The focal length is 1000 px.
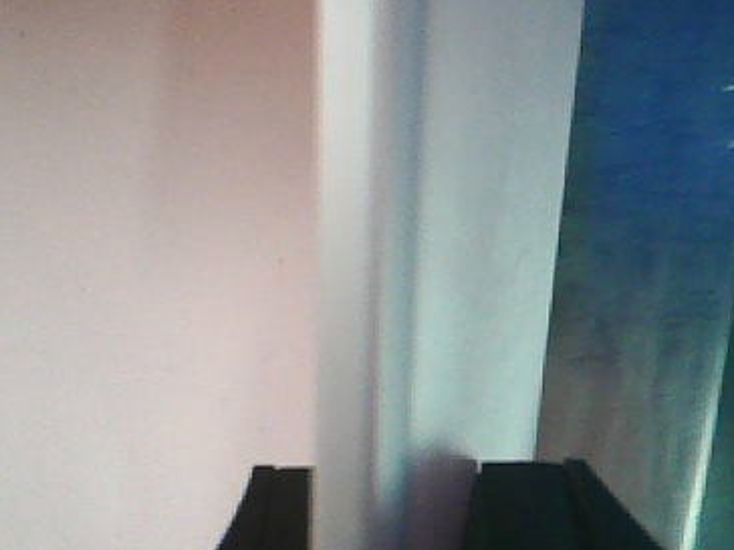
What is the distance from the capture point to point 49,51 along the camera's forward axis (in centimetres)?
19.9

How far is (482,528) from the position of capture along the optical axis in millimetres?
95

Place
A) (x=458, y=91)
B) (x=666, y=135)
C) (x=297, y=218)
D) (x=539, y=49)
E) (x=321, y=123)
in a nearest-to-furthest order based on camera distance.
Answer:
(x=321, y=123) → (x=458, y=91) → (x=539, y=49) → (x=297, y=218) → (x=666, y=135)

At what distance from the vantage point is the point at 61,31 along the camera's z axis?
19.8 cm

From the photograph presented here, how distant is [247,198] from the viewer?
192mm

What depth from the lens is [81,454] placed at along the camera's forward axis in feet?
0.669

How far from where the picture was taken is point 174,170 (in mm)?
195

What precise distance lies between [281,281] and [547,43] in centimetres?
6.7

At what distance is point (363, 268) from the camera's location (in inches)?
3.00

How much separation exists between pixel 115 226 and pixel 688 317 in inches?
5.29

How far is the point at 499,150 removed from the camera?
131mm

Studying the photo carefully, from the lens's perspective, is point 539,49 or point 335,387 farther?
point 539,49

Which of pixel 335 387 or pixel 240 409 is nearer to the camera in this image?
pixel 335 387

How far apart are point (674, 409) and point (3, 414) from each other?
0.152m

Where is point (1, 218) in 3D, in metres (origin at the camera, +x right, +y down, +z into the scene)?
(-0.073, -0.011, 0.205)

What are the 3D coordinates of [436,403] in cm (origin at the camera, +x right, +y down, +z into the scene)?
(0.7, 1.3, 10.0)

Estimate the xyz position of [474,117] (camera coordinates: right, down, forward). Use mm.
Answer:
(12, -18, 112)

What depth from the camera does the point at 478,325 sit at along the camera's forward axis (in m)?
0.128

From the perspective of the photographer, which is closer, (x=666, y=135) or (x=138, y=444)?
(x=138, y=444)

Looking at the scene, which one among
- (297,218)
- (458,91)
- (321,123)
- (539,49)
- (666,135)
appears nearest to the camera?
(321,123)

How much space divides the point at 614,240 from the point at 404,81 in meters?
0.173

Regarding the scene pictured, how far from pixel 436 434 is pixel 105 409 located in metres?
0.119

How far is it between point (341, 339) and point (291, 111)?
0.389 ft
